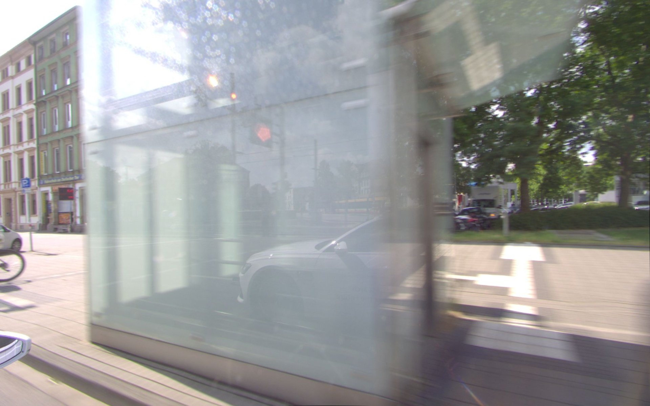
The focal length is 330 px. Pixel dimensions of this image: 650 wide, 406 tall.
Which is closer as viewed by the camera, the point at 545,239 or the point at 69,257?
the point at 545,239

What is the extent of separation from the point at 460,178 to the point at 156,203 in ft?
232

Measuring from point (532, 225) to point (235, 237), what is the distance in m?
21.0

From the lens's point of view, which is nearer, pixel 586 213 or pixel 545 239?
pixel 545 239

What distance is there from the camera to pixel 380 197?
2.06m

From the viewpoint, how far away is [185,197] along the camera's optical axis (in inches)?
114

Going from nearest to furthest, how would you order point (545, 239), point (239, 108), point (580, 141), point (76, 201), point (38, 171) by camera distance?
point (239, 108), point (545, 239), point (580, 141), point (76, 201), point (38, 171)

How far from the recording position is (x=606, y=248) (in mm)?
9735

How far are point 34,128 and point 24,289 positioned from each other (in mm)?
34708

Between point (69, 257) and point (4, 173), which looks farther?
point (4, 173)

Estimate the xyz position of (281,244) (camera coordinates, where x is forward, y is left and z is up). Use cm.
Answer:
(239, 31, -24)

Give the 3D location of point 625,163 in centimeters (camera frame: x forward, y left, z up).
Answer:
(2289, -2065, 305)

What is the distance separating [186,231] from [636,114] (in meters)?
24.4

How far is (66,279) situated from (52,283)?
1.60 ft

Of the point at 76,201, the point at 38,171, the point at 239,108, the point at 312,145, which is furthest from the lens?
the point at 38,171

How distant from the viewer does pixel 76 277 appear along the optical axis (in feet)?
25.9

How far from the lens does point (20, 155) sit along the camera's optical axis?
33.1m

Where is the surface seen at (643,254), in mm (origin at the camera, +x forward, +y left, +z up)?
(8678, -8301, -1140)

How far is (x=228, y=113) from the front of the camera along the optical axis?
2.62 meters

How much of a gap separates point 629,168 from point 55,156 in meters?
45.3

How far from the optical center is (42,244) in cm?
1777

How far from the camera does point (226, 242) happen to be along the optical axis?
2.65 m

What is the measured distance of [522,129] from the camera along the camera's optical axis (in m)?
12.4
